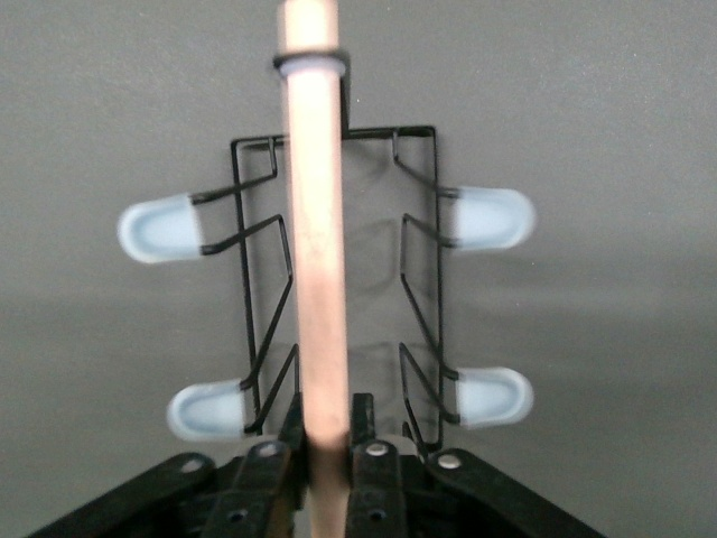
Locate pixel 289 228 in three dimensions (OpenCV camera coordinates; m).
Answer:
(-0.049, -0.031, 0.296)

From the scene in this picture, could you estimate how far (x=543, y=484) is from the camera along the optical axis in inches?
12.93

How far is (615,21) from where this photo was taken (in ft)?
0.889

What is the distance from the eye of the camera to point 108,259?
302 mm

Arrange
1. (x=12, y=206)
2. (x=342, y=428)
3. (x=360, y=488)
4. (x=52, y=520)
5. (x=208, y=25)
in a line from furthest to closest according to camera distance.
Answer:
(x=52, y=520), (x=12, y=206), (x=208, y=25), (x=342, y=428), (x=360, y=488)

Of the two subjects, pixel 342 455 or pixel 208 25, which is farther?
pixel 208 25

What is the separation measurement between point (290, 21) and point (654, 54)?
0.906ft

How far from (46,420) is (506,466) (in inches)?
13.75

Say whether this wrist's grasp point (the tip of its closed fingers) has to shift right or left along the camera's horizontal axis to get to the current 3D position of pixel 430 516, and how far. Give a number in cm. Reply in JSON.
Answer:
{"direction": "right", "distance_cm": 2.8}

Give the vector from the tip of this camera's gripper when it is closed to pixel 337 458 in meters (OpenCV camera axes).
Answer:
(0.003, -0.007, -0.035)

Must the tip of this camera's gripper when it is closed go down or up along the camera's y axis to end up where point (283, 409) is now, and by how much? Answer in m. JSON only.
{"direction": "down", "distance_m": 0.037}

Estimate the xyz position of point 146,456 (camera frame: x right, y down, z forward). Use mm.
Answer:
(-165, 140, 329)

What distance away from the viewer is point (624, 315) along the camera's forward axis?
0.304 meters

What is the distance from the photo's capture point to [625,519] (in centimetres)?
33.3

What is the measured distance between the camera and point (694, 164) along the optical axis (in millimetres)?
286

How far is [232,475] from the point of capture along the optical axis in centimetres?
11.2

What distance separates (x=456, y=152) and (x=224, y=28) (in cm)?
16.9

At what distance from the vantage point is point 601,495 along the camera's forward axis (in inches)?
12.98

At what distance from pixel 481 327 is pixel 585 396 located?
0.095 meters

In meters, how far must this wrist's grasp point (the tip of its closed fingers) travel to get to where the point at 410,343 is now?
0.153

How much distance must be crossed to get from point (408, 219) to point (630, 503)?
0.913ft

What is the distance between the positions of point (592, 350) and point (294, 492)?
0.267m

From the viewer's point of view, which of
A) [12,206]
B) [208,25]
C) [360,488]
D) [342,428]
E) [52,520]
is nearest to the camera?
[360,488]

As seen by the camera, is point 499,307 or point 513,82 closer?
point 513,82

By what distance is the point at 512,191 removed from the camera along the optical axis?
290 millimetres

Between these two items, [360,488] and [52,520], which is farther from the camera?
[52,520]

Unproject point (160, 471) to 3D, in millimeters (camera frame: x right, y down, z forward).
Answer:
(-51, 50, 109)
